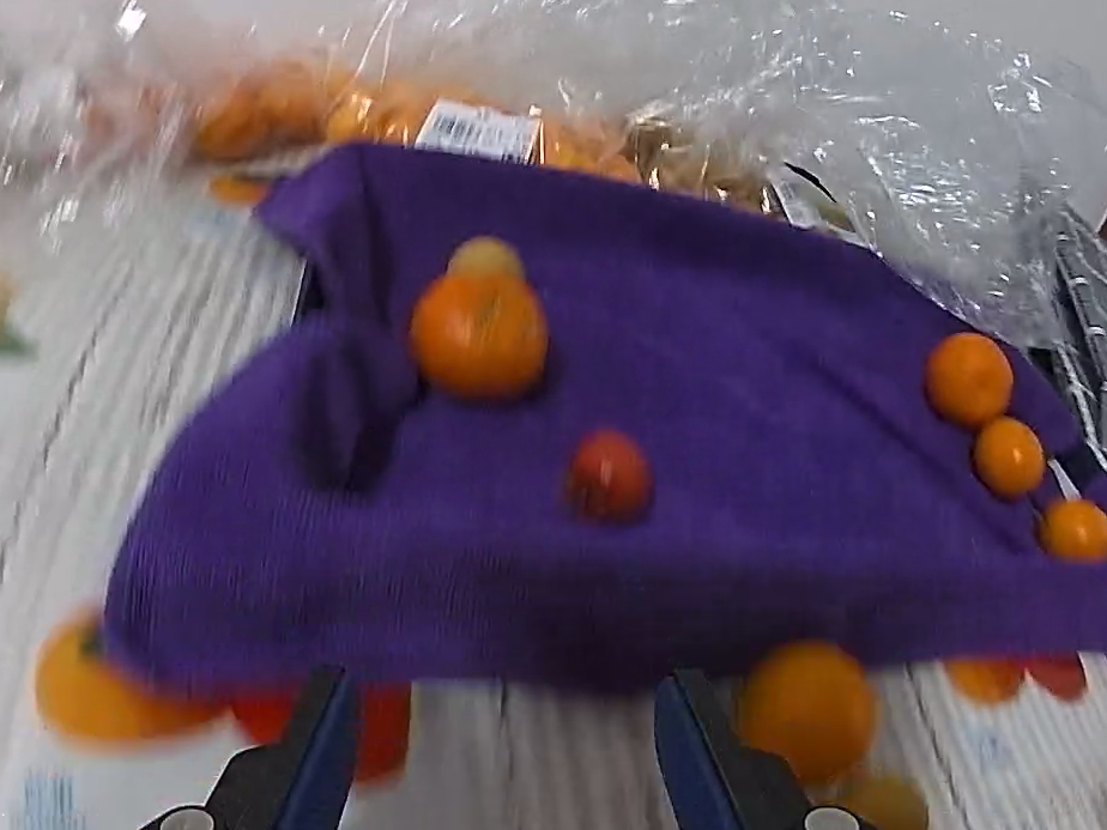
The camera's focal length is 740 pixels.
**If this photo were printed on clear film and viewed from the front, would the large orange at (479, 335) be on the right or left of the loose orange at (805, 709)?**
Left.

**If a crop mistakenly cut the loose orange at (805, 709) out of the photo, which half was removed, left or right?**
Right.

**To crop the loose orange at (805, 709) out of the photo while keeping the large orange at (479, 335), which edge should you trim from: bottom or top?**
Bottom.

